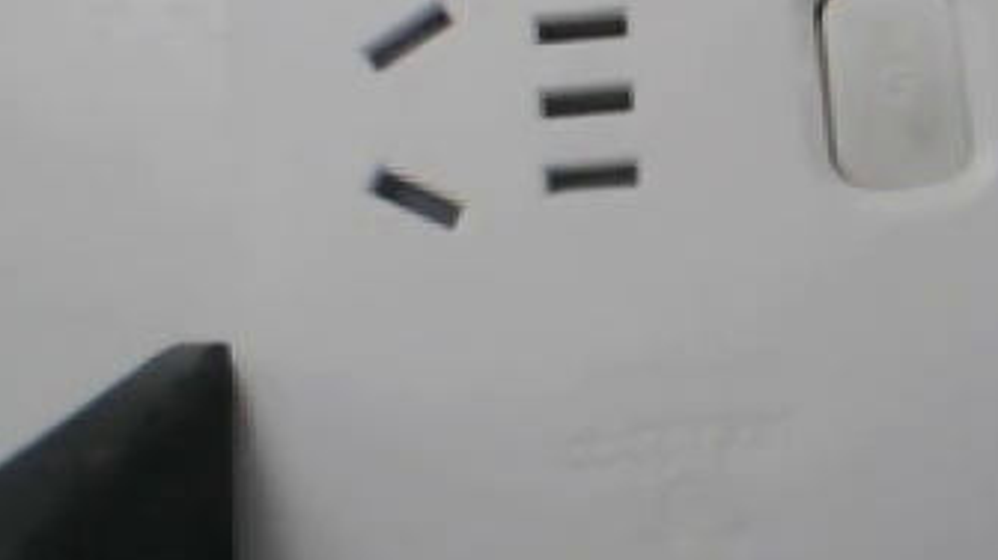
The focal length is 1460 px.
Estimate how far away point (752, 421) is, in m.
0.110
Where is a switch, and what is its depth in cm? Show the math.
Pixel: (886, 31)
Edge pixels: (827, 90), (963, 75)
Size in pixels = √((963 - 827)² + (90 - 75)²) = 137 px
Physical size ≈ 1.1 cm
Depth = focal length × physical size / size in pixels = 1460 × 1.1 / 137 = 11.7 cm
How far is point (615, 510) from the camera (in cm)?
10.9
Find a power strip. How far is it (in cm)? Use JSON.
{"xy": [680, 335], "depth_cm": 11.1}
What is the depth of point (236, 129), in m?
0.116
